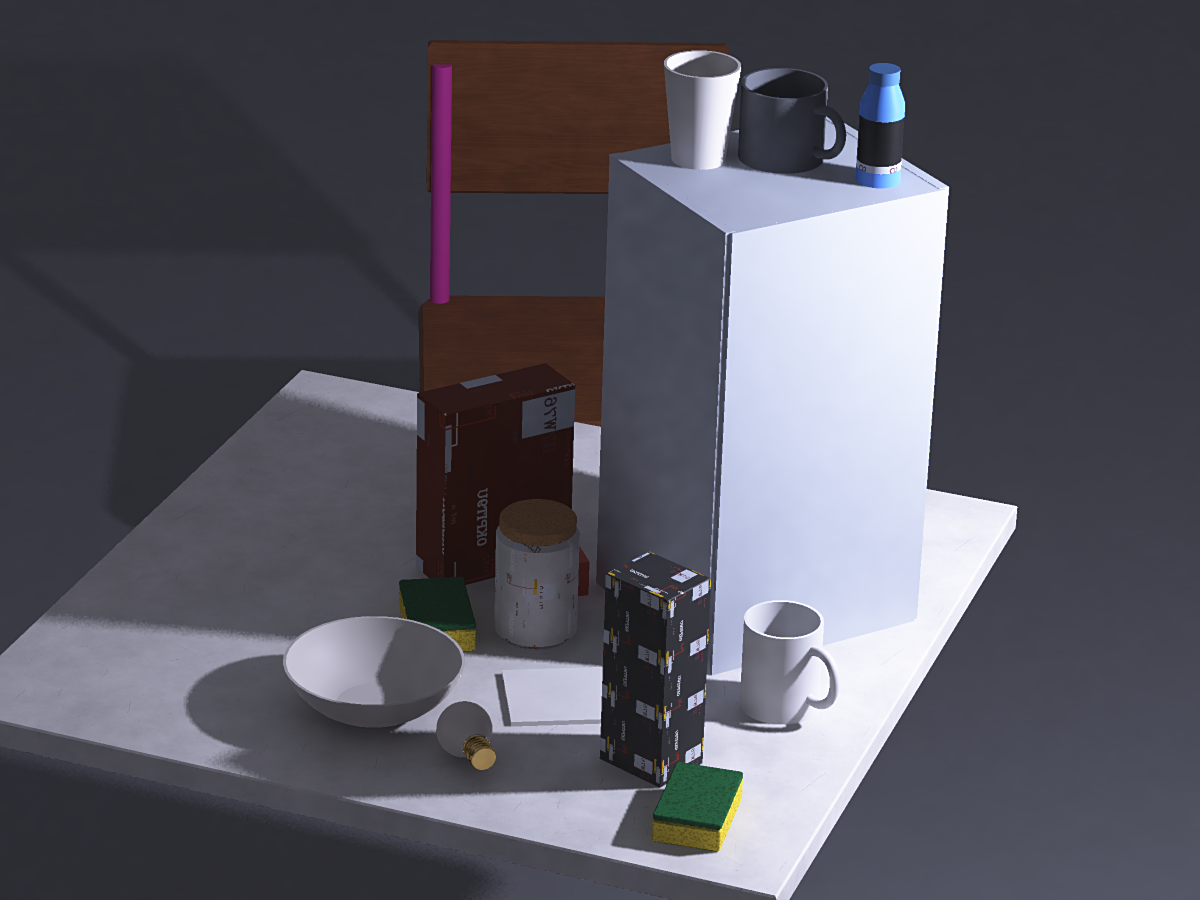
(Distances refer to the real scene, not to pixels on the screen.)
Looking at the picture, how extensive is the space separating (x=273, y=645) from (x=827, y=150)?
2.466 feet

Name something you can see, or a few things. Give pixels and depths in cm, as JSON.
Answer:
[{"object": "bowl", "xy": [373, 669], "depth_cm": 387.8}, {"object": "cup", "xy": [700, 106], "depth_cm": 379.3}]

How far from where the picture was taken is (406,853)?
511.0 centimetres

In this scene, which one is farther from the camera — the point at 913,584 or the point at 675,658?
the point at 913,584

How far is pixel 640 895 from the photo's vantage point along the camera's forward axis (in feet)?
16.521

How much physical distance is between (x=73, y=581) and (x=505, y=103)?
987mm

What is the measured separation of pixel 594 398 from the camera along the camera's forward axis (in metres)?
5.300

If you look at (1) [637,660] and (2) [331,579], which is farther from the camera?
(2) [331,579]

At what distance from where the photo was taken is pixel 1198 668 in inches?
220.94

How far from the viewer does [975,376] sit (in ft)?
21.241

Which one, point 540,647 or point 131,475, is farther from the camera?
point 131,475

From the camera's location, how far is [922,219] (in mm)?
3804

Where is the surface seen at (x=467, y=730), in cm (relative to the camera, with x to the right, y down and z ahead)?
(-12.7, 26.8, 371.5)

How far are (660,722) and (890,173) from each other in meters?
0.587

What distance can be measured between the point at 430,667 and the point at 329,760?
0.175m

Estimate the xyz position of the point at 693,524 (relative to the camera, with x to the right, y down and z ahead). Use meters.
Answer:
(0.093, 0.074, 3.864)

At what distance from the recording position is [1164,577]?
5858 mm

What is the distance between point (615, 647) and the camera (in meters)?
3.688
